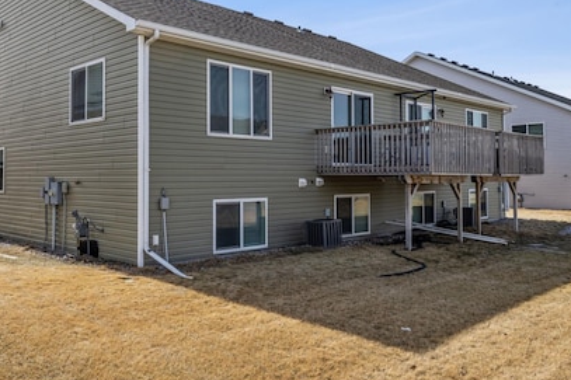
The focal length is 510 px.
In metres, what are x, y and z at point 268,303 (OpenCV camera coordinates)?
(-0.23, 1.48, 6.75)

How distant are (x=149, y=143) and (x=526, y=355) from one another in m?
6.62

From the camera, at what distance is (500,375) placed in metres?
4.47

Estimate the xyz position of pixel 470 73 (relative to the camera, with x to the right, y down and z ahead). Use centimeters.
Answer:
(909, -578, 2524)

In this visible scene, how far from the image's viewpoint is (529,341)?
542cm

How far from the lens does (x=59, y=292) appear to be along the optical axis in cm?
699

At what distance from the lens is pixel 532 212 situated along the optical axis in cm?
2247

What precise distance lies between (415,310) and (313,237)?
17.4 ft

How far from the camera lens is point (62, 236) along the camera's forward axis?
10.8m

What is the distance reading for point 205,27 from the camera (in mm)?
10262

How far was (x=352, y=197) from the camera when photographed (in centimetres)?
1332

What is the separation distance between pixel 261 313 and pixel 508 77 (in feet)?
83.4

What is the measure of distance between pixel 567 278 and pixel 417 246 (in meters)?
3.81

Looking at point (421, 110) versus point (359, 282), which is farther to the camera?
point (421, 110)

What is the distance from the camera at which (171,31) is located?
29.1ft

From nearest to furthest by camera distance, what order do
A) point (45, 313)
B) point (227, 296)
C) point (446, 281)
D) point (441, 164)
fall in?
1. point (45, 313)
2. point (227, 296)
3. point (446, 281)
4. point (441, 164)

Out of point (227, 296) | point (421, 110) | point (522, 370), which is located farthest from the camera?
point (421, 110)

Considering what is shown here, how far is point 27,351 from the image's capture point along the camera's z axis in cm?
465

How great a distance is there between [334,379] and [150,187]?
575 centimetres

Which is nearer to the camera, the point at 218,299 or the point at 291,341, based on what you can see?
the point at 291,341

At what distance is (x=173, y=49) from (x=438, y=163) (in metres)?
5.99

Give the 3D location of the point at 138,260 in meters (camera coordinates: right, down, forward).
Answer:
(-2.63, 1.24, 8.96)
